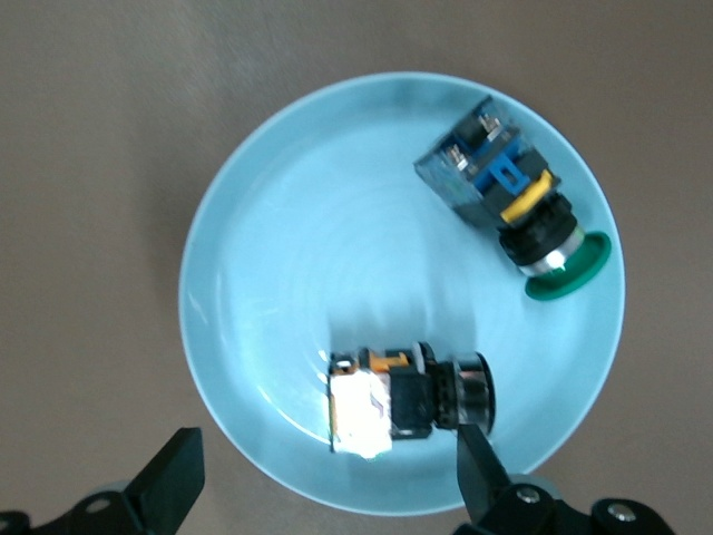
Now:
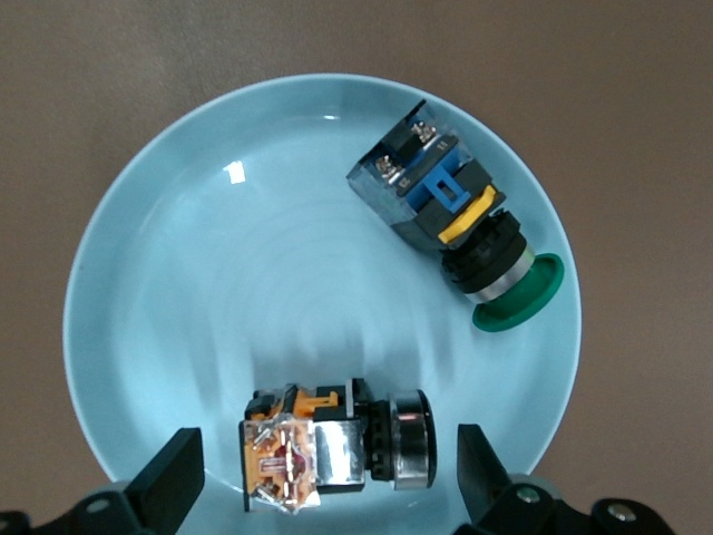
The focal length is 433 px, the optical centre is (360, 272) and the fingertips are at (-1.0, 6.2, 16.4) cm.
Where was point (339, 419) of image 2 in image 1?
[410, 375]
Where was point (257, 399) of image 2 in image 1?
[335, 359]
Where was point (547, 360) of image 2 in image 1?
[592, 329]
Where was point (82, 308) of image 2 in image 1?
[194, 278]
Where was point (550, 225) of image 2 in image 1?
[598, 205]
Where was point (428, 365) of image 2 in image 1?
[483, 330]
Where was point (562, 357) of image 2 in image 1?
[605, 326]
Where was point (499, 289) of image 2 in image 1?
[551, 263]
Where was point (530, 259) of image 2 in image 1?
[581, 236]
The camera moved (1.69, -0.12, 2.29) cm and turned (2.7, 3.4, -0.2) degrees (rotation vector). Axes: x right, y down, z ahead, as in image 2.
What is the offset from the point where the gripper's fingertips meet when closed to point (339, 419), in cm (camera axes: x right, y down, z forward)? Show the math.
Match in image 1: (410, 375)
Lens distortion: small
Corrected for the turn = (410, 375) rotated by (-2.7, -3.4, 0.2) degrees = (384, 396)
Disparity in x = 384 - 339 = 45 px
Pixels from centre = 384 - 360 = 24 px
Depth = (focal length * move right - pixels from centre * move ahead) / disparity = (433 * 1.69 - 24 * 2.29) / 45 = (731.77 - 54.96) / 45 = 676.81 / 45 = 15.0 cm
Right of the camera = (x - centre x) * depth / focal length = (339 - 360) * 15.0 / 433 = -0.7 cm
Down from the camera = (y - centre y) * depth / focal length = (419 - 272) * 15.0 / 433 = 5.1 cm
Offset = (right, down, depth) - fingertips = (-0.7, 5.1, 15.0) - (-1.0, 6.2, 16.4) = (0.3, -1.1, -1.4) cm
Is that point where the fingertips would close? maybe
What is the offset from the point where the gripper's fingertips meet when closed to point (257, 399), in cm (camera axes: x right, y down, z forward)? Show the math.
Match in image 1: (335, 359)
Lens distortion: small
Corrected for the turn = (335, 359) rotated by (-2.7, -3.4, 0.2) degrees = (308, 381)
Disparity in x = 308 - 257 = 51 px
Pixels from centre = 308 - 360 = -52 px
Depth = (focal length * move right - pixels from centre * move ahead) / disparity = (433 * 1.69 - (-52) * 2.29) / 51 = (731.77 - (-119.08)) / 51 = 850.85 / 51 = 16.7 cm
Right of the camera = (x - centre x) * depth / focal length = (257 - 360) * 16.7 / 433 = -4.0 cm
Down from the camera = (y - centre y) * depth / focal length = (399 - 272) * 16.7 / 433 = 4.9 cm
Offset = (right, down, depth) - fingertips = (-4.0, 4.9, 16.7) - (-1.0, 6.2, 16.4) = (-3.0, -1.3, 0.3) cm
Is that point where the fingertips would close? maybe
